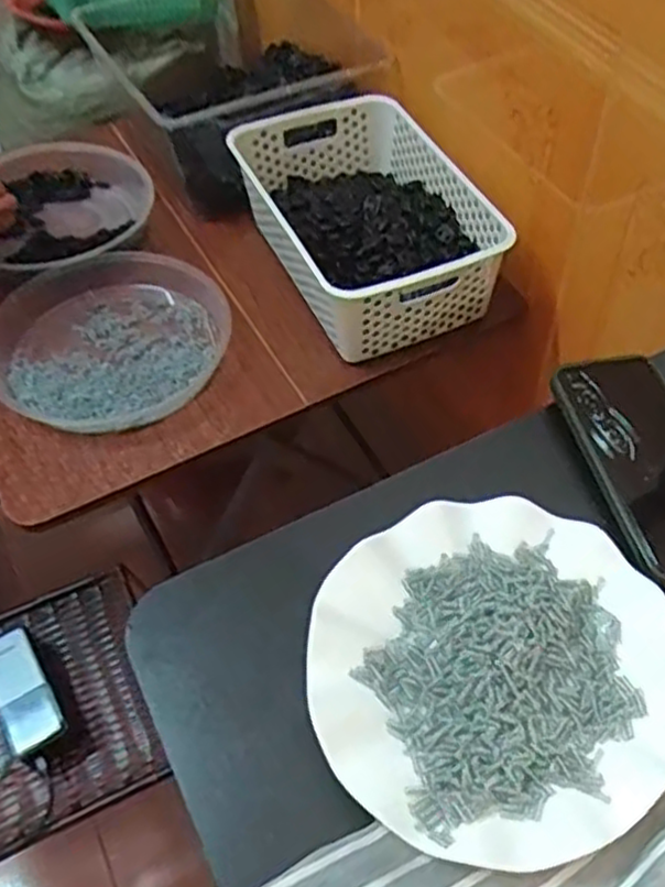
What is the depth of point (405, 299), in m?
0.812
